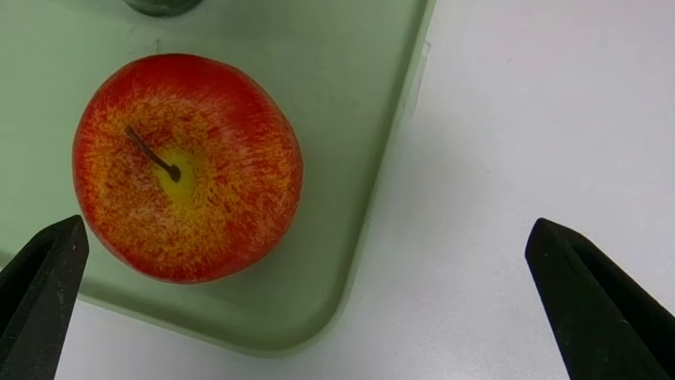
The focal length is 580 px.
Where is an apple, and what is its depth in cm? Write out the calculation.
Position in the image: (184, 146)
Edges: (73, 168), (302, 168)
Apparent size = 302 - 73 = 229 px
Physical size ~ 7.5 cm
Distance = focal length * physical size / apparent size = 580 * 7.5 / 229 = 19.0 cm
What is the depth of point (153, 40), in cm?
25.0
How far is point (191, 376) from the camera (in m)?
0.255
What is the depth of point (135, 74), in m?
0.181
